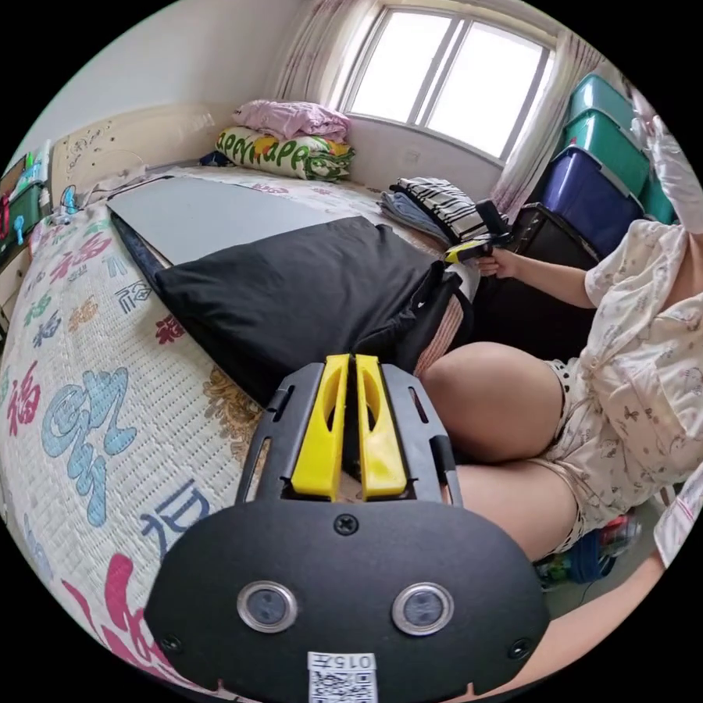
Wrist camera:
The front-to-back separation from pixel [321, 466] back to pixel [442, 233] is 65.2 cm.
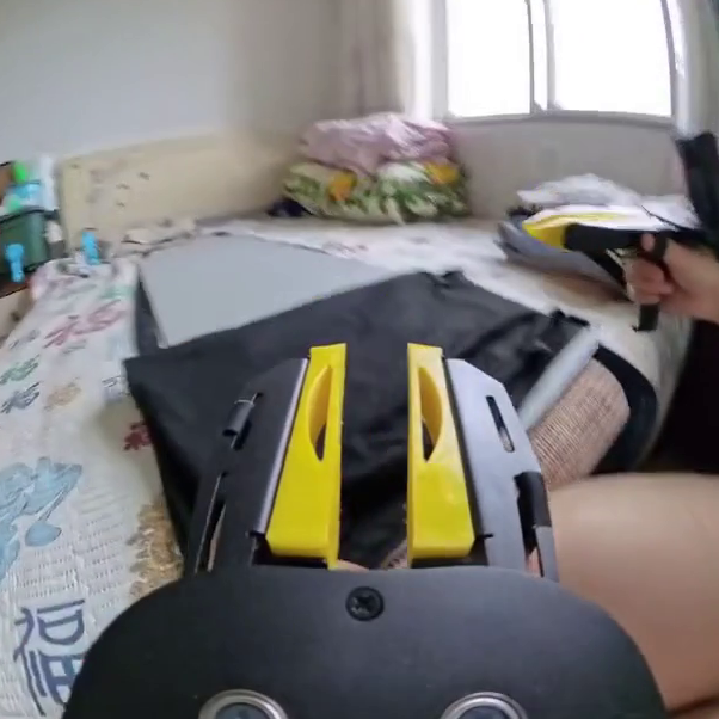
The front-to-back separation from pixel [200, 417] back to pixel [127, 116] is 120.3 cm.
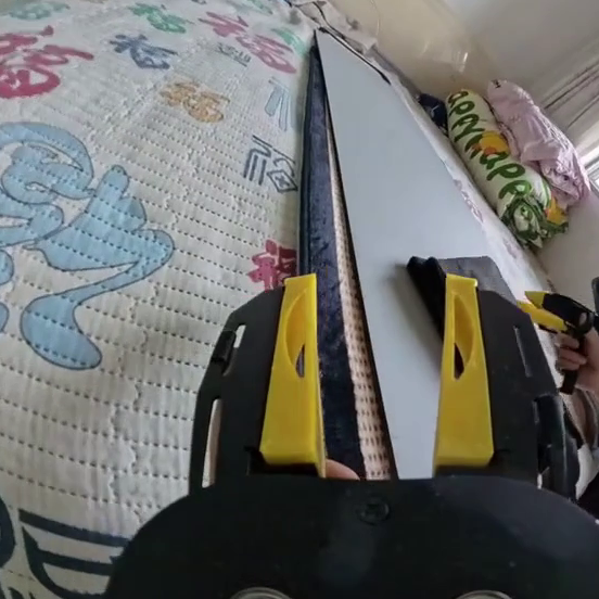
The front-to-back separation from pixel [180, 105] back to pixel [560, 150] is 76.2 cm.
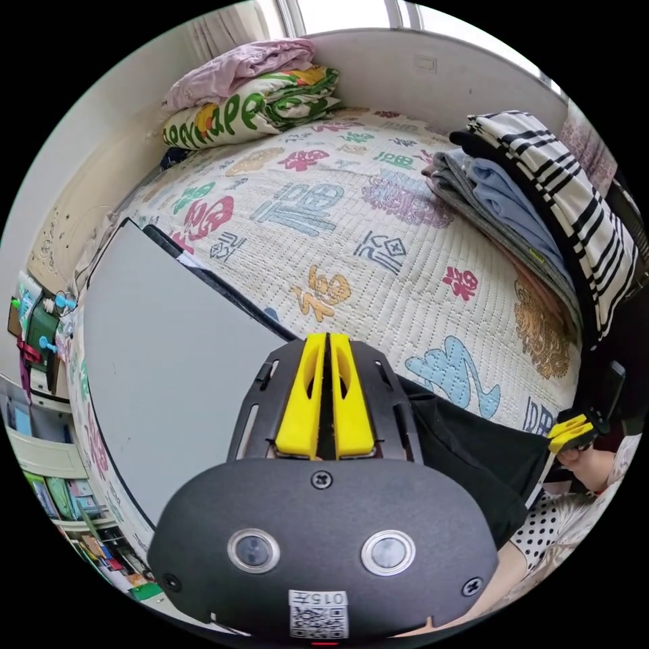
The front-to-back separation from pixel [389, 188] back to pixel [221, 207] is 5.1 cm.
